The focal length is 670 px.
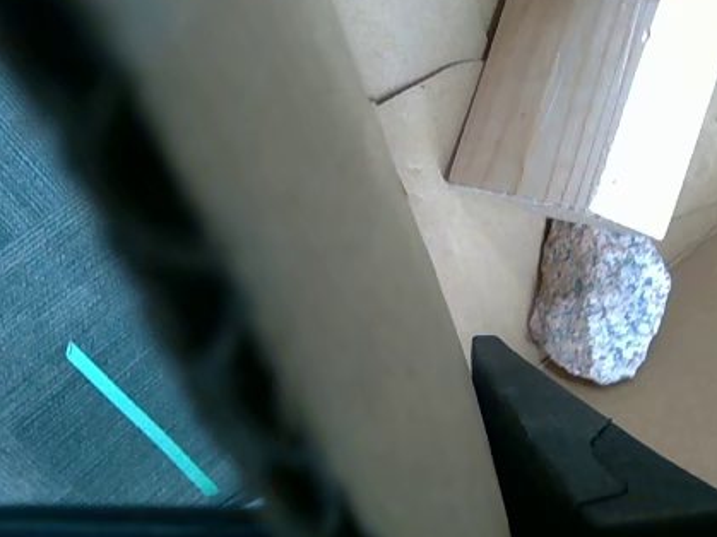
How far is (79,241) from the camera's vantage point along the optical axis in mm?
192

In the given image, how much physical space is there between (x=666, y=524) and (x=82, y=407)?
18.6 centimetres

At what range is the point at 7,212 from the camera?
0.185 m

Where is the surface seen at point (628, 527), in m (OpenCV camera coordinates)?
(0.020, 0.019, 0.049)

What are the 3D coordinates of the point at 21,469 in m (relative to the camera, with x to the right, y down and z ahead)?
(-0.094, 0.057, 0.195)

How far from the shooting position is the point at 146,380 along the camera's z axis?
0.205 metres

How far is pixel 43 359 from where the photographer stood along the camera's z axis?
0.633 ft

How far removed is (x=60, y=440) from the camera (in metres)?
0.198

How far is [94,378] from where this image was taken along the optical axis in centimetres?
19.9

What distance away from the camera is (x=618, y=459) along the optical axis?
65 millimetres

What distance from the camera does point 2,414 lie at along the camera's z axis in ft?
0.626

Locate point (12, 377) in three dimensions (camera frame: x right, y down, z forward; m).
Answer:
(-0.094, 0.030, 0.190)

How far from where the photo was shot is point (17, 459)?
194mm

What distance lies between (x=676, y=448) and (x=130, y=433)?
0.583 feet

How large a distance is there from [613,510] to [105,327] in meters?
0.171
